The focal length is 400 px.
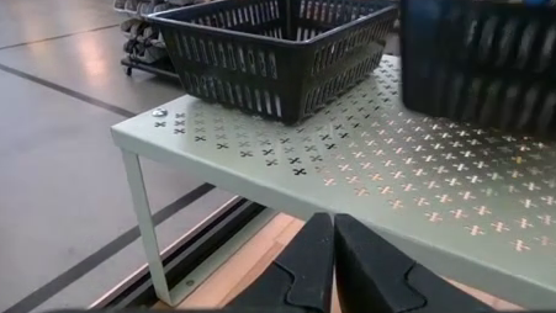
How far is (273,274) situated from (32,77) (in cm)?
398.3

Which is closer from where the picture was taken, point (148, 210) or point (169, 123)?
point (169, 123)

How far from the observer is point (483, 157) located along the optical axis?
20.0 cm

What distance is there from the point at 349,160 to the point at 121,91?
3151 millimetres

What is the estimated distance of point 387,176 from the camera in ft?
0.608

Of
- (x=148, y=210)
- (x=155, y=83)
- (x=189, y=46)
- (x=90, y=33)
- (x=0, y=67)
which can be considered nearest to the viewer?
(x=189, y=46)

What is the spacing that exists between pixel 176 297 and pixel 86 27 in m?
4.781

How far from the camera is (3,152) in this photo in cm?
231.2

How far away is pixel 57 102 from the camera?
2910 millimetres

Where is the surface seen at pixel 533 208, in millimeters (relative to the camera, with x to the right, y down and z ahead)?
(108, 22, 162)

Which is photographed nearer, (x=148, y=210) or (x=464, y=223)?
(x=464, y=223)

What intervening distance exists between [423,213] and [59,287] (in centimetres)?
157.4

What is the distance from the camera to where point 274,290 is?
64 mm

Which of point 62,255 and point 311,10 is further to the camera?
point 62,255

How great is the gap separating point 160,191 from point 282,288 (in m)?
1.938

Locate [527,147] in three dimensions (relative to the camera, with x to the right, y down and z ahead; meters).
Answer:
(0.135, -0.005, 0.209)

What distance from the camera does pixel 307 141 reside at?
0.218 metres

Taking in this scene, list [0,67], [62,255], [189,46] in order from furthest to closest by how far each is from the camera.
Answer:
[0,67]
[62,255]
[189,46]

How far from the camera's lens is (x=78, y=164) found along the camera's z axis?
2.168 meters

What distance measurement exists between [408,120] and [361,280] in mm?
186

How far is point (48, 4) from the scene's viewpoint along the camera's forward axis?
202.98 inches

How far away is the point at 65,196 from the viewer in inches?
75.52

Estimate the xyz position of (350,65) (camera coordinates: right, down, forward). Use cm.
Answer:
(4.8, -6.0, 26.2)
